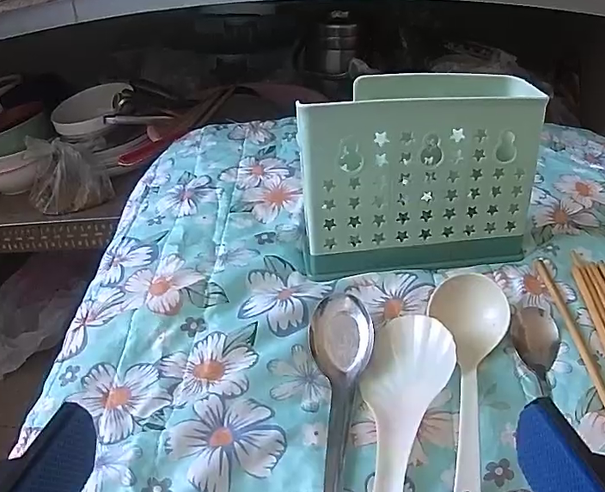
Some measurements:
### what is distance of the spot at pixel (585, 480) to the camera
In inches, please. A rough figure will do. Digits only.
3

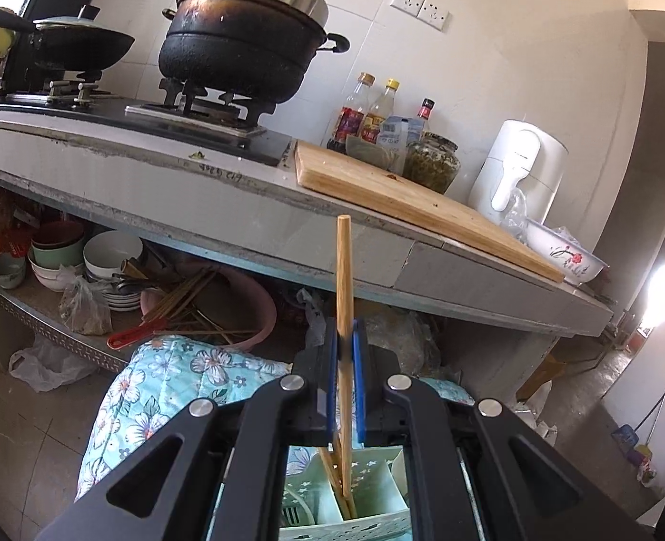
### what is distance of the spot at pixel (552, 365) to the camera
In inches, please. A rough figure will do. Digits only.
35

